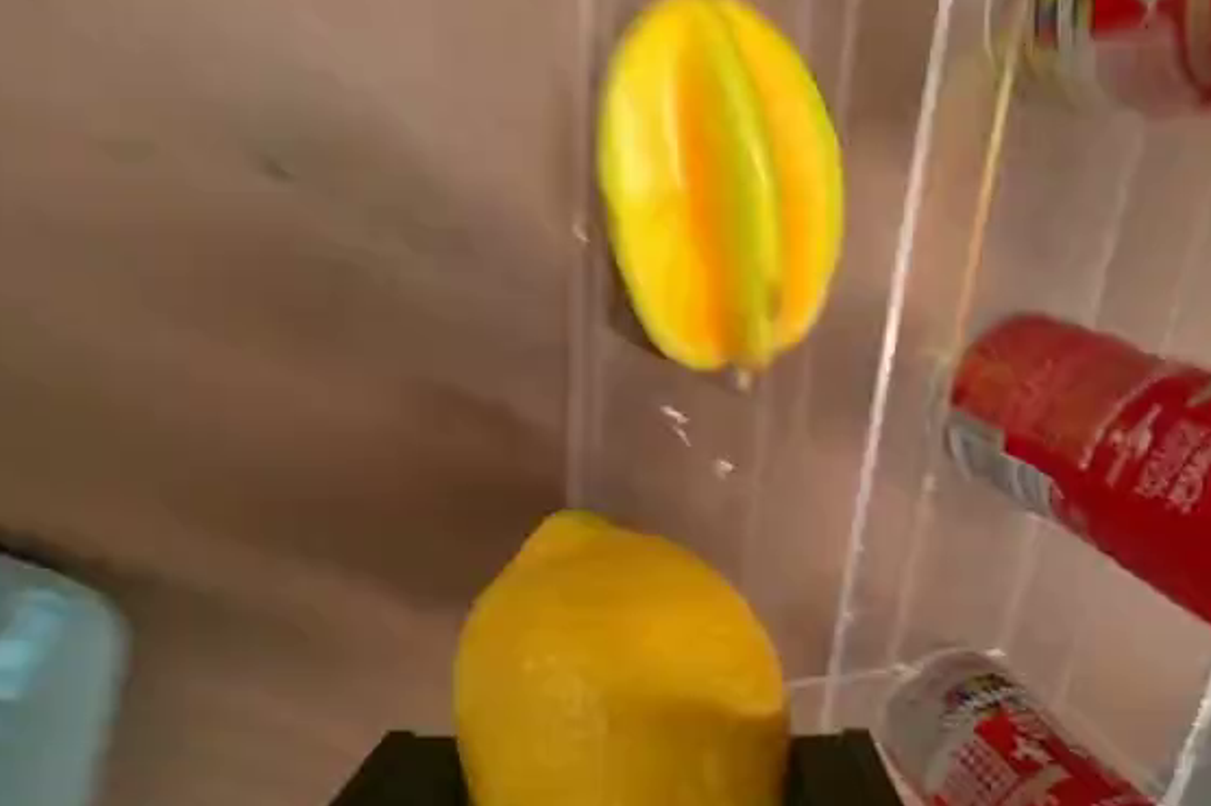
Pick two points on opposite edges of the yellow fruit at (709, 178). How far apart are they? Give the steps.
Physical size ≈ 6.8 cm
Edges: (600, 178), (839, 178)
Size in pixels = 839 - 600 = 239 px
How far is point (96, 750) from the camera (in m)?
0.277
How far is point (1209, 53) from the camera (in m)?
0.160
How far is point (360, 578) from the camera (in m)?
0.293
